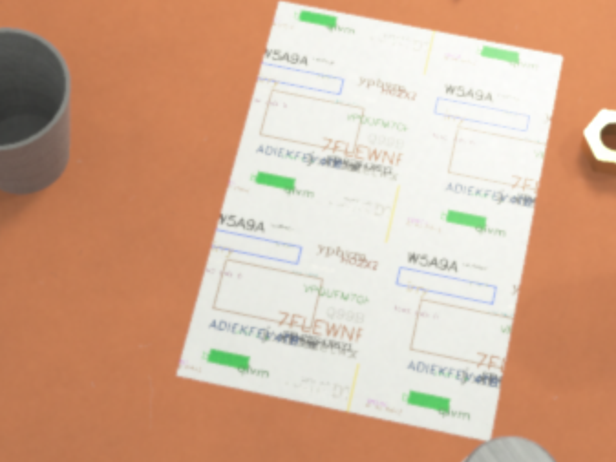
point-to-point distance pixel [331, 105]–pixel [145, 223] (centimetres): 15.8
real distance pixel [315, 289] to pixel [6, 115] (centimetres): 25.2
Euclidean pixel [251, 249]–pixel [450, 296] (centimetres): 13.9
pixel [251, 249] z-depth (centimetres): 108.6
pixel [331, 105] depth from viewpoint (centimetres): 113.2
